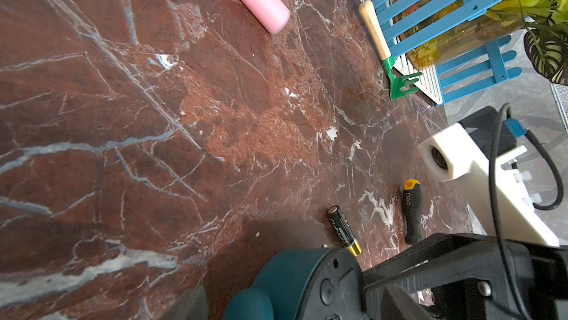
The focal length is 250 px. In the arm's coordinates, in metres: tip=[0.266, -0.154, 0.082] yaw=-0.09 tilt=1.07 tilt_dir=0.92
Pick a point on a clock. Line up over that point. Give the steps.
Clock: pixel (285, 280)
Spot straight below the gripper: (206, 288)
Offset right in the picture: about 0.027 m
Offset up in the picture: about 0.004 m
Picture right, in the arm's axes = (cos(yaw), sin(yaw)) = (cos(-0.09), sin(-0.09)) = (0.996, -0.090)
Picture up, in the arm's axes = (-sin(yaw), cos(yaw)) = (0.090, 0.996)
Move = offset right * picture right + offset up * picture up = 0.027 * (0.996, -0.090) + 0.004 * (0.090, 0.996) = (0.027, 0.002) m
Goal = tip + move = (0.266, -0.154) + (0.027, 0.002) = (0.293, -0.152) m
Distance to move = sqrt(0.027^2 + 0.002^2) = 0.027 m
Lined up already (within 0.02 m)? 0.027 >= 0.02, so no
